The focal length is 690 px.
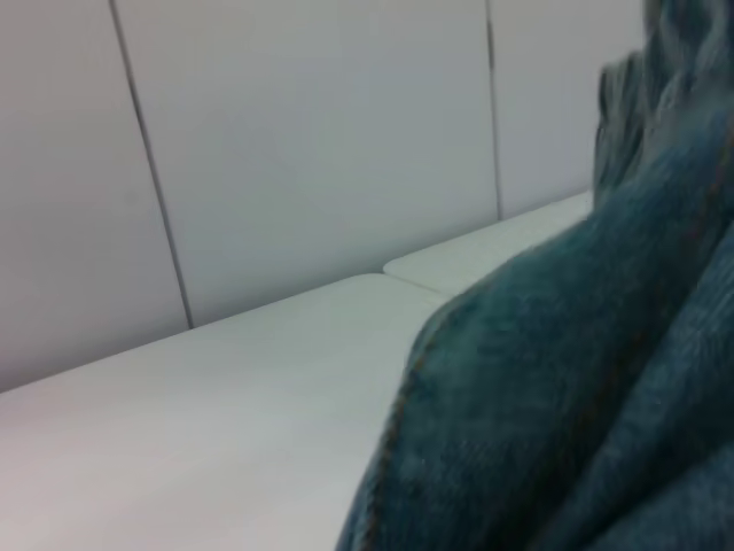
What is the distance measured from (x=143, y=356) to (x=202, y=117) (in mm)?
208

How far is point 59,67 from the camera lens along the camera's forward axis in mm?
524

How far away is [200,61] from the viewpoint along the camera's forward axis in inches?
22.82

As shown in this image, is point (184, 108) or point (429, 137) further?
point (429, 137)

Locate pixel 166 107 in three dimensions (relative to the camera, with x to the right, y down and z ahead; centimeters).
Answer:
(-17.1, -14.0, 57.4)

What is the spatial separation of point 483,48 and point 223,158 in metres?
0.310

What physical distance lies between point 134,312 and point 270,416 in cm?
20.9

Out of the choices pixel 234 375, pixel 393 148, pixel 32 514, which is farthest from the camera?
pixel 393 148

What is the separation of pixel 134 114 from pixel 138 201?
7.1 centimetres

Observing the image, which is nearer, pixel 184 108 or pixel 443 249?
pixel 184 108

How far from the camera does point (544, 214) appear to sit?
0.861 meters

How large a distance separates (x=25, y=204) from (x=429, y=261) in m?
0.388

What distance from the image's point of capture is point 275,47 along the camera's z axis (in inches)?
24.11

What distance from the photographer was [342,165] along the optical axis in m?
0.687

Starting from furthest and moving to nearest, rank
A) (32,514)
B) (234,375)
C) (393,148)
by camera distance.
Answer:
(393,148), (234,375), (32,514)

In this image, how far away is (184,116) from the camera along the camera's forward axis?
0.584m

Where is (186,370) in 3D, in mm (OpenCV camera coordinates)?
(-149, 73, 552)

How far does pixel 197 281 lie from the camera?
0.635 meters

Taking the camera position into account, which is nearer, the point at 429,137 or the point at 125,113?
the point at 125,113

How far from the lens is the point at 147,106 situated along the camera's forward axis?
56.6cm

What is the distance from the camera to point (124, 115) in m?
0.559

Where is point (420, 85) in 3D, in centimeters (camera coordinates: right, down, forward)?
(4.7, -19.6, 70.9)

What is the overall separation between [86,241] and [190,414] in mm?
186
